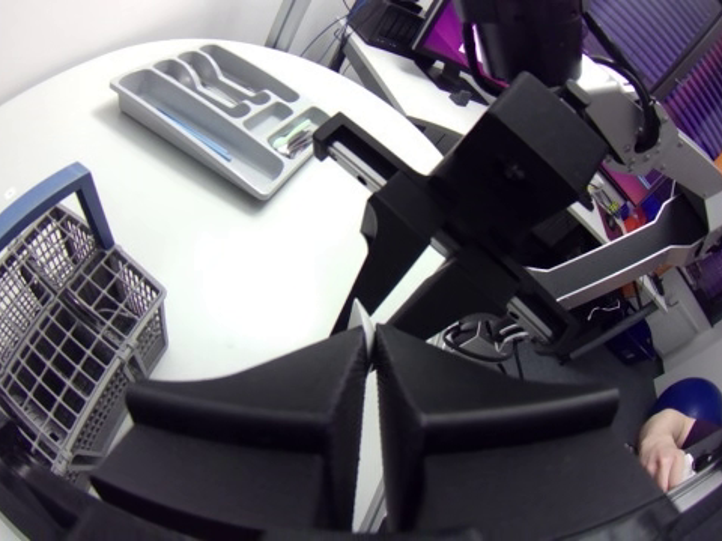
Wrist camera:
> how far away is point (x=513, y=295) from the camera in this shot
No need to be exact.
0.14 m
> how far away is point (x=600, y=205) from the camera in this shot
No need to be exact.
1.45 m
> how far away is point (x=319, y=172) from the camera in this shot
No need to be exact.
0.57 m
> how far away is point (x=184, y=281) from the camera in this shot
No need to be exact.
0.36 m
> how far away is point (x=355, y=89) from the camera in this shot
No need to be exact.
0.82 m
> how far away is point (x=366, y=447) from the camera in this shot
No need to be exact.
0.35 m
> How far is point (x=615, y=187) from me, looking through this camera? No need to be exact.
1.55 m
